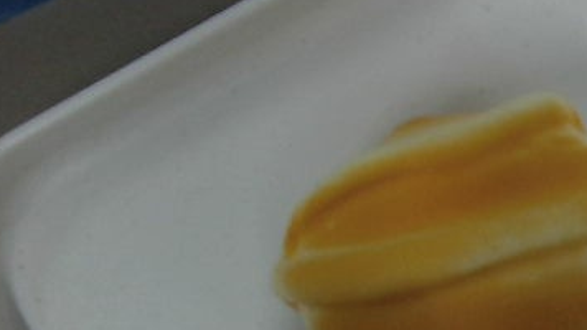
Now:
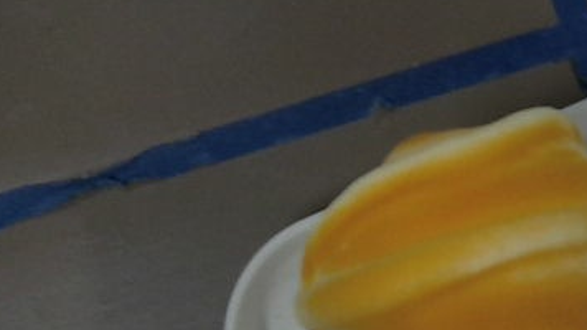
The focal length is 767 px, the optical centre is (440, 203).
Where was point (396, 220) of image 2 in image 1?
moved
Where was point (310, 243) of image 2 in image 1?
moved
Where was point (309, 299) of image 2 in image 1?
moved
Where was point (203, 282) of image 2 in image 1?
out of view
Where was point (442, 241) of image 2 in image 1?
moved
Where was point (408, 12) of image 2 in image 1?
out of view
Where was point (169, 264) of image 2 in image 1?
out of view
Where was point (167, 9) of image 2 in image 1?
out of view
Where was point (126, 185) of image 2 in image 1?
out of view
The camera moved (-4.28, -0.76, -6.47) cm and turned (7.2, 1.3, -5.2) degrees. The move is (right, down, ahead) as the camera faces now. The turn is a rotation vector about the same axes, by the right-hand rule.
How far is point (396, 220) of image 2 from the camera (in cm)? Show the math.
Match in image 1: it moved, so can't triangulate
Depth ≈ 12.7 cm
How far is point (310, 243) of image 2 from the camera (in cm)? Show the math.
Match in image 1: it moved, so can't triangulate
Depth ≈ 13.5 cm
